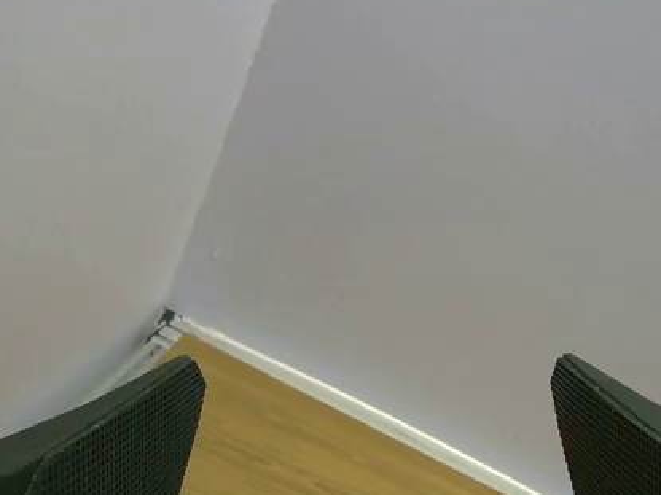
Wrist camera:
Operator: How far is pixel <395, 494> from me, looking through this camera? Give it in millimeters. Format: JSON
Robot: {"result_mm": 721}
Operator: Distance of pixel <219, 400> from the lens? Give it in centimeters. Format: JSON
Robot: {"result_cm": 74.6}
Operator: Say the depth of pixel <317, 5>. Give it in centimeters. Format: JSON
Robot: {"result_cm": 71.7}
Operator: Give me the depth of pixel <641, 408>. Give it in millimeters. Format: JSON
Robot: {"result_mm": 100}
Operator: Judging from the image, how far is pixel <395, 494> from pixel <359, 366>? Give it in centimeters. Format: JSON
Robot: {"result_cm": 18.3}
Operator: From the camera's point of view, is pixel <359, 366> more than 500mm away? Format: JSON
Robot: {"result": true}
